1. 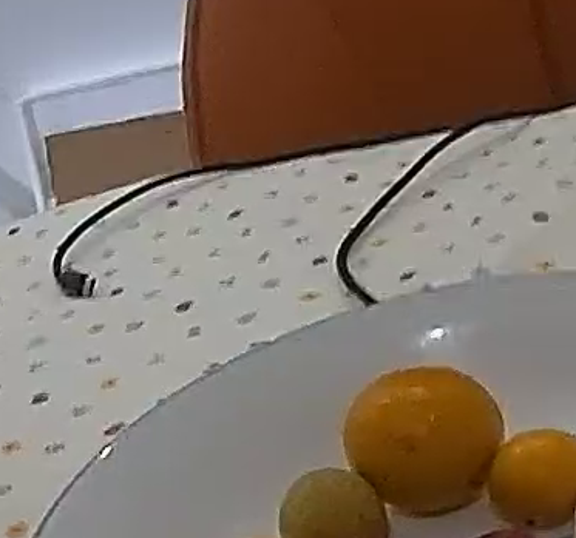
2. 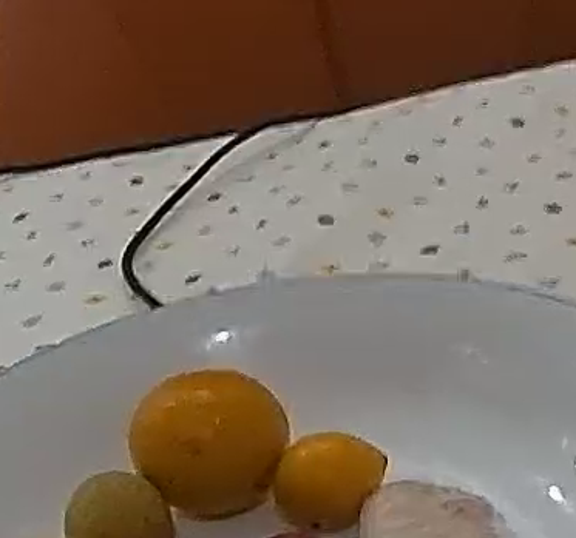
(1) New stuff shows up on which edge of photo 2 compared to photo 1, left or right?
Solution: right
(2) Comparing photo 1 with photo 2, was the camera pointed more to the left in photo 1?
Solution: yes
